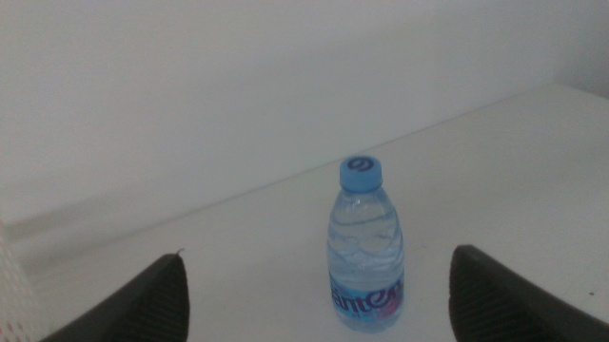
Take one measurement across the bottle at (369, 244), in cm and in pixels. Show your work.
Actual span ~ 6.2 cm
Edges: (327, 244), (402, 244)
Span in pixels = 402 - 327 = 75 px
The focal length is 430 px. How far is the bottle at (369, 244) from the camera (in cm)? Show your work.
Distance = focal length * actual span / span in pixels = 430 * 6.2 / 75 = 35.5 cm
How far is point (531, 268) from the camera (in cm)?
43.3
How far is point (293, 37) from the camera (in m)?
0.528
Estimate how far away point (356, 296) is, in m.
0.363
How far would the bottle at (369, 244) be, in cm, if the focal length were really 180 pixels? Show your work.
Distance = focal length * actual span / span in pixels = 180 * 6.2 / 75 = 14.9 cm
